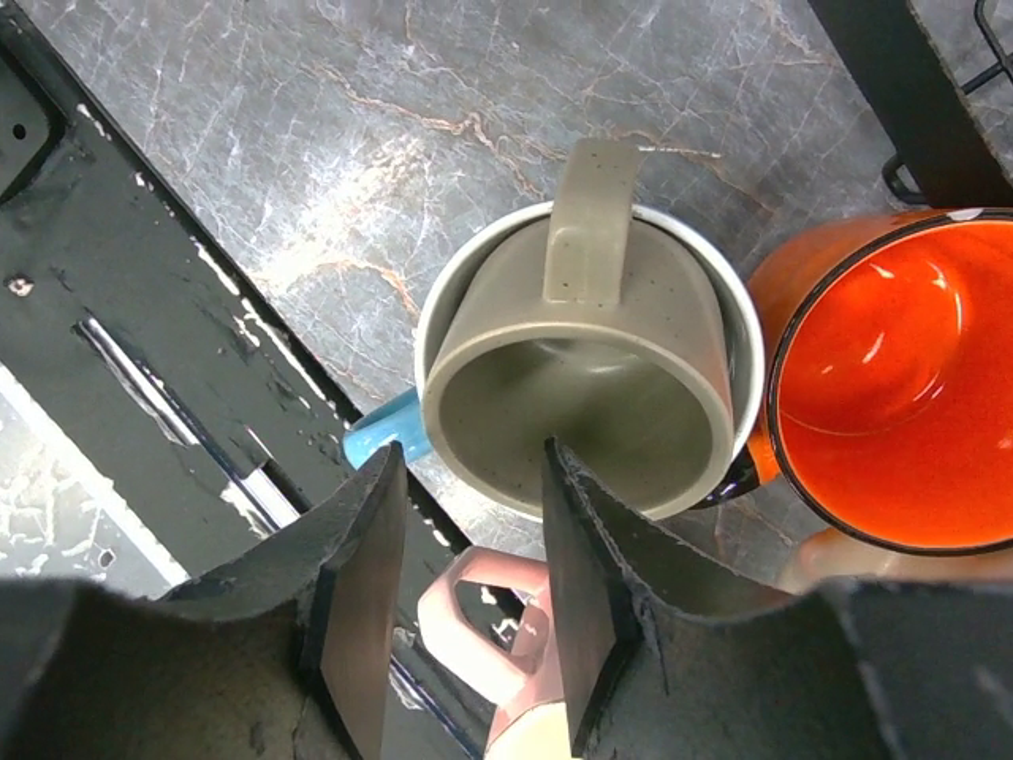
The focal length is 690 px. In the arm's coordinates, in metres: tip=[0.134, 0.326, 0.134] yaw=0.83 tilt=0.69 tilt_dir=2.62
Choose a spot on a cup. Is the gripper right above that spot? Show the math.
Cup: pixel (608, 336)
Spot straight below the gripper: (489, 432)
Error right in the image: about 0.028 m
Error up in the image: about 0.031 m
Image right, in the arm's axes = (cos(yaw), sin(yaw)) = (cos(0.83), sin(0.83)) = (0.675, 0.738)
Image up, in the arm's axes = (-sin(yaw), cos(yaw)) = (-0.738, 0.675)
Move = error right * image right + error up * image up = 0.028 * (0.675, 0.738) + 0.031 * (-0.738, 0.675) = (-0.004, 0.042) m
New position = tip + move = (0.134, 0.326) + (-0.004, 0.042) = (0.130, 0.368) m
Distance to move = sqrt((-0.004)^2 + 0.042^2) = 0.042 m
Lined up (within 0.02 m)? 0.042 >= 0.02, so no
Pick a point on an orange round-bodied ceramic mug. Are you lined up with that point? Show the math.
Orange round-bodied ceramic mug: pixel (956, 418)
Spot straight below the gripper: (489, 432)
Error right in the image: about 0.136 m
Error up in the image: about -0.007 m, ignoring height (the point only appears above the landing spot because of the viewpoint)
Image right, in the arm's axes = (cos(yaw), sin(yaw)) = (cos(0.83), sin(0.83)) = (0.675, 0.738)
Image up, in the arm's axes = (-sin(yaw), cos(yaw)) = (-0.738, 0.675)
Move = error right * image right + error up * image up = 0.136 * (0.675, 0.738) + (-0.007) * (-0.738, 0.675) = (0.097, 0.096) m
New position = tip + move = (0.134, 0.326) + (0.097, 0.096) = (0.231, 0.422) m
Distance to move = sqrt(0.097^2 + 0.096^2) = 0.136 m
Lined up (within 0.02 m)? 0.136 >= 0.02, so no
